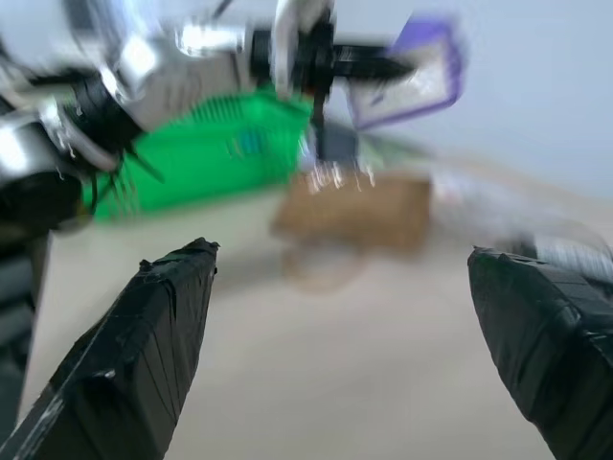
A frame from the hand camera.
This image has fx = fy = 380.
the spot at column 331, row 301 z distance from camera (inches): 15
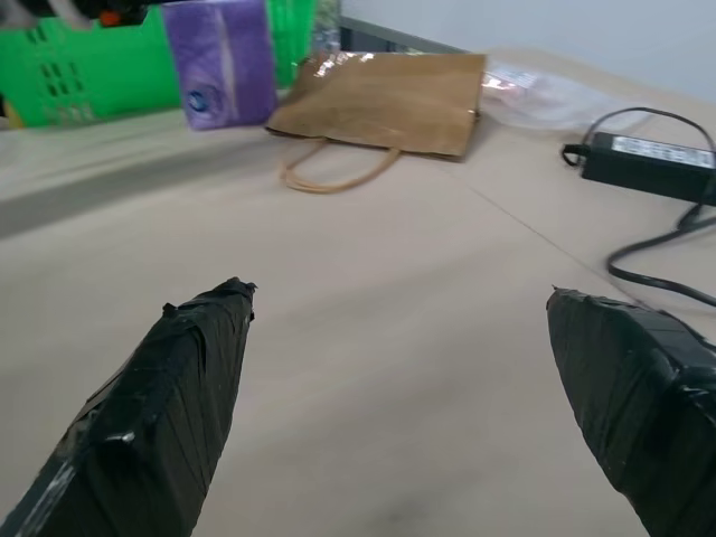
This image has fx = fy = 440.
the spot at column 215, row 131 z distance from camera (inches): 17
